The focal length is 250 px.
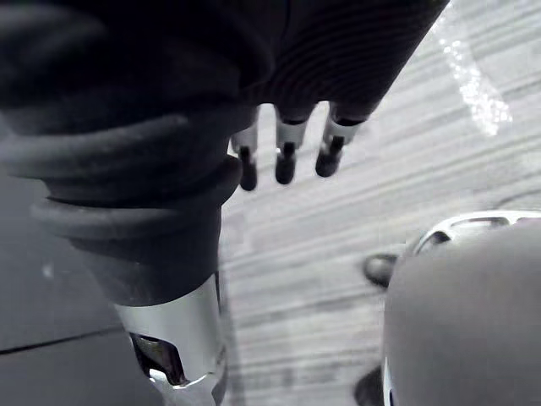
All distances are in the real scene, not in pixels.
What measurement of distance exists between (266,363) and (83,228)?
0.634m

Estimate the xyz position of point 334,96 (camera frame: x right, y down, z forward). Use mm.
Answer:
(26, -43, 93)

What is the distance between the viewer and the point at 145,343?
0.242 feet

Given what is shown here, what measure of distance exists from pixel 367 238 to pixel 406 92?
0.352 m

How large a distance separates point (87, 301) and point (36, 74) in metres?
0.375

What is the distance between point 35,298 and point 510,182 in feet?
2.506

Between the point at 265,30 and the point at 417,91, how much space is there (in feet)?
2.231

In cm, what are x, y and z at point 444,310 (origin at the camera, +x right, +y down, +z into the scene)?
(11.4, 6.2, 16.1)

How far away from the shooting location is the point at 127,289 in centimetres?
6.3

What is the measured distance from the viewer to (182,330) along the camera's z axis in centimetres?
7.2

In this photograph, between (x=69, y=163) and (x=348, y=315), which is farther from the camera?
(x=348, y=315)

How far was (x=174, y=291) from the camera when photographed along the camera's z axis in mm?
67

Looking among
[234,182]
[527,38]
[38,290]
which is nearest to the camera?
[234,182]

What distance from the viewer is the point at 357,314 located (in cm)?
53.7

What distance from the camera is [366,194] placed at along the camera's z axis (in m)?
0.578

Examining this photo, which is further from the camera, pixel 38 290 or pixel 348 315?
pixel 348 315

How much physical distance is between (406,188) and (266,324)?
439 millimetres

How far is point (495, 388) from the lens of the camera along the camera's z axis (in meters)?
0.120

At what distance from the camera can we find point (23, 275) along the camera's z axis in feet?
0.891

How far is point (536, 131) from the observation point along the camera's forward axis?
483 millimetres

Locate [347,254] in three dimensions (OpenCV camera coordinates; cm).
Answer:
(18.4, 9.1, 56.9)

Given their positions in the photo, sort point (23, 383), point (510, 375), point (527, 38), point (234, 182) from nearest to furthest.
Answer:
1. point (234, 182)
2. point (510, 375)
3. point (23, 383)
4. point (527, 38)
